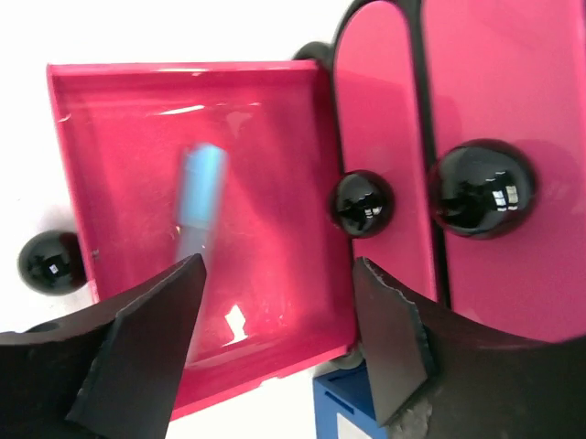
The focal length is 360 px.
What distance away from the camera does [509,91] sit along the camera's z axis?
10.5 cm

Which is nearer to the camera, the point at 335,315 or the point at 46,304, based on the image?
the point at 46,304

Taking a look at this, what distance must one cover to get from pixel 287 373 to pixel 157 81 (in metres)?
0.167

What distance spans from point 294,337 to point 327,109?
0.145 m

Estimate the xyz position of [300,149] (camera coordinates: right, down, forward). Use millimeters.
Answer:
(5, -49, 233)

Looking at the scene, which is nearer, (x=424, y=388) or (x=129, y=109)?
(x=424, y=388)

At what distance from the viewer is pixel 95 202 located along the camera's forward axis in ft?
0.595

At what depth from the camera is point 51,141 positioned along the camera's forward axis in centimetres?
18.1

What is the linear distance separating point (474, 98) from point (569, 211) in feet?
0.146

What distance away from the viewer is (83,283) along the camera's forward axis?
0.530 feet

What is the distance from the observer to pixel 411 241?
146mm

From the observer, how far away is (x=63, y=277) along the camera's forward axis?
153 mm

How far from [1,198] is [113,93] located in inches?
2.90

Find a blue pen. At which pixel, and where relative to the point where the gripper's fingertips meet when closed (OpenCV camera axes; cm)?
[201, 205], offset (-4.4, -2.7, 4.6)

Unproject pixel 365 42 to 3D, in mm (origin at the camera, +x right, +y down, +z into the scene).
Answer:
(32, -80, 156)

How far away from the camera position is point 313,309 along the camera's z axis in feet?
0.765

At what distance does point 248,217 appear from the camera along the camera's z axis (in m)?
0.218

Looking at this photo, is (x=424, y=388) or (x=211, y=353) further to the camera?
(x=211, y=353)
